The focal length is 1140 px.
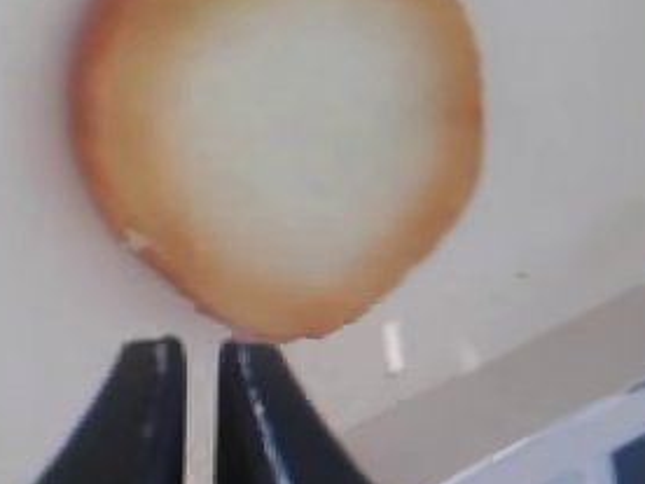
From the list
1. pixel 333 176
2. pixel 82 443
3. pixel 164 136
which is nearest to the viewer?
pixel 82 443

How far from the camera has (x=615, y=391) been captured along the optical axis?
0.307 m

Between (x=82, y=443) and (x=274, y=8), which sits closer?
(x=82, y=443)

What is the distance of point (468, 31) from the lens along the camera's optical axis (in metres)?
0.262

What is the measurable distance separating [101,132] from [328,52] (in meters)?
0.053

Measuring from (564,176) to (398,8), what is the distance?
0.084 m

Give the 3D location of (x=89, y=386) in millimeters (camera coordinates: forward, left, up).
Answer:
(257, 52, -32)

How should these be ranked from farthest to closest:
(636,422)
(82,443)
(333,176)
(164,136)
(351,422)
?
(636,422)
(351,422)
(333,176)
(164,136)
(82,443)

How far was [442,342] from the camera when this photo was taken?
30.4 cm

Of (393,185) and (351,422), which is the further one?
(351,422)

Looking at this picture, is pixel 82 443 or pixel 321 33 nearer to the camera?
pixel 82 443

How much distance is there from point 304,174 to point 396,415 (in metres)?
0.078

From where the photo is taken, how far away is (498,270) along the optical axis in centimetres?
30.8

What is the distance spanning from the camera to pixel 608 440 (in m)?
0.339

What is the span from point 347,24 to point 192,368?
3.43 inches

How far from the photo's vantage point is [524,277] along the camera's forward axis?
1.028 ft

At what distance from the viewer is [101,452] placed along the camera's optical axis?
0.092m

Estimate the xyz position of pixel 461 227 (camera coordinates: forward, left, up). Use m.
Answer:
(0.298, -0.035, 0.004)

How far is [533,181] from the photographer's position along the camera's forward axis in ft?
1.008

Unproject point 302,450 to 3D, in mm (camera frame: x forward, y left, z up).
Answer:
(94, 2, -17)

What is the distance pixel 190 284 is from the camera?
0.799 feet

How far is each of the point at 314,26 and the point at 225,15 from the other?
0.021 m

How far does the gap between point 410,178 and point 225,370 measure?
16.0cm
